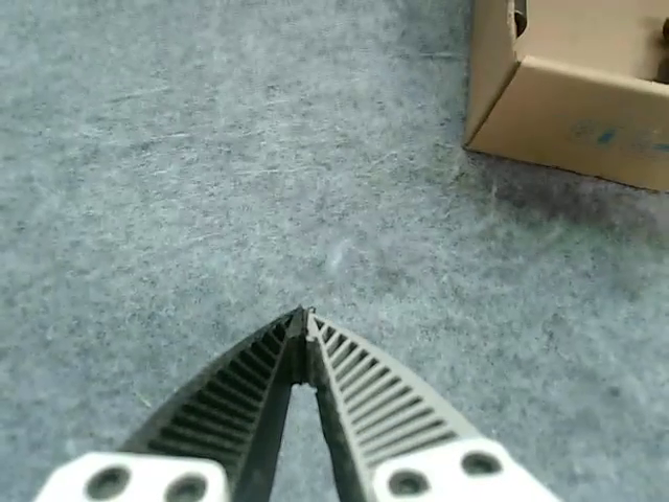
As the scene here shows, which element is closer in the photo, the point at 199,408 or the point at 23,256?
the point at 199,408

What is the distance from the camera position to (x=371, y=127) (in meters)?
0.203

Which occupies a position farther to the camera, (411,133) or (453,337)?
(411,133)

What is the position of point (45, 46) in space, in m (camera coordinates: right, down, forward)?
(-0.125, -0.089, 0.204)

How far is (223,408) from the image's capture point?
0.093 meters

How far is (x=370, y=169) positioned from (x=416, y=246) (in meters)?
0.038

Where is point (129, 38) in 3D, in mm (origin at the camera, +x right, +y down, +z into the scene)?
(-91, -94, 210)

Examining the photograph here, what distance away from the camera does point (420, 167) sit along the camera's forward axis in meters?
0.198

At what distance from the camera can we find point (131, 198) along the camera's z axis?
18.1 centimetres

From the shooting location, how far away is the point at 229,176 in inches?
7.40

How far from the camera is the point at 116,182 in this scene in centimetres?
18.2

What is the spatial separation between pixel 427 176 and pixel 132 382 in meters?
0.135

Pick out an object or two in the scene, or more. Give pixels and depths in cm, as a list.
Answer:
- box (564, 105): 16.9 cm

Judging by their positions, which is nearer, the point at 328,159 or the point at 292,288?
the point at 292,288

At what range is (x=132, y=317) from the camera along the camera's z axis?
0.163 metres

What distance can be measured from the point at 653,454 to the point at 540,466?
0.042m

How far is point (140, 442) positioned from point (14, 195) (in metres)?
0.140

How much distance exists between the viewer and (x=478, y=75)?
19.9 cm
